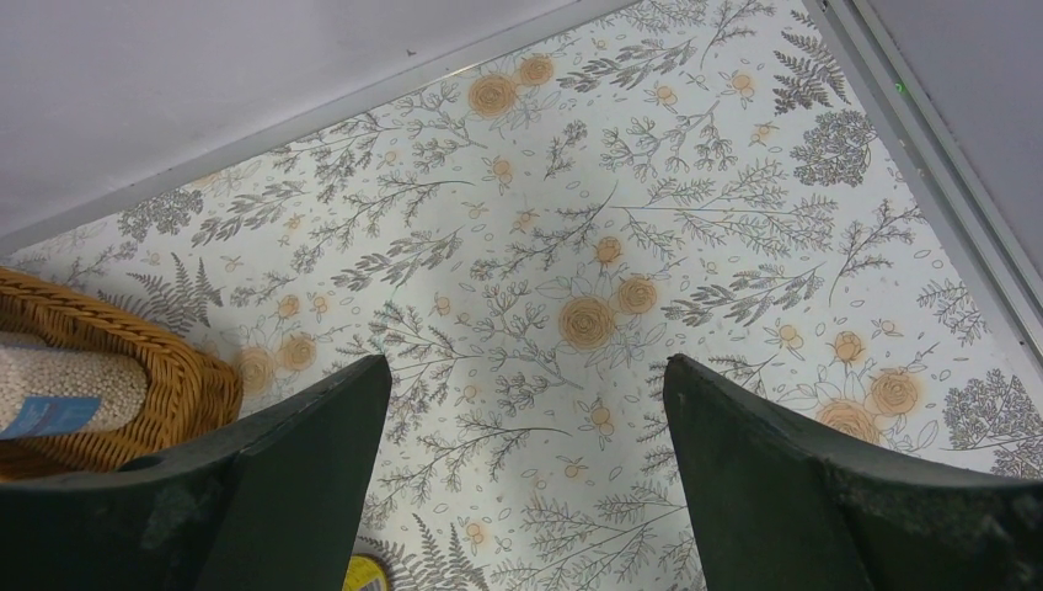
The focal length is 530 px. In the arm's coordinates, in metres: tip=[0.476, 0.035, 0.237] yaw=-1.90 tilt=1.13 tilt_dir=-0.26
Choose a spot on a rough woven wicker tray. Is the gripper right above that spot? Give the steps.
Rough woven wicker tray: at (193, 399)
Where the gripper would land: (576, 407)
Gap right in the picture: about -0.249 m
Gap up in the picture: about 0.004 m
Picture right, in the arm's axes = (cos(yaw), sin(yaw)) = (cos(-1.90), sin(-1.90)) = (-0.323, -0.946)
Picture up, in the arm's axes = (-sin(yaw), cos(yaw)) = (0.946, -0.323)
Move = gap right * picture right + gap up * picture up = -0.249 * (-0.323, -0.946) + 0.004 * (0.946, -0.323) = (0.084, 0.234) m
New position = tip + move = (0.476, 0.035) + (0.084, 0.234) = (0.560, 0.269) m
Length of the move = sqrt(0.084^2 + 0.234^2) = 0.249 m
Lined up (within 0.02 m)? 0.249 >= 0.02, so no
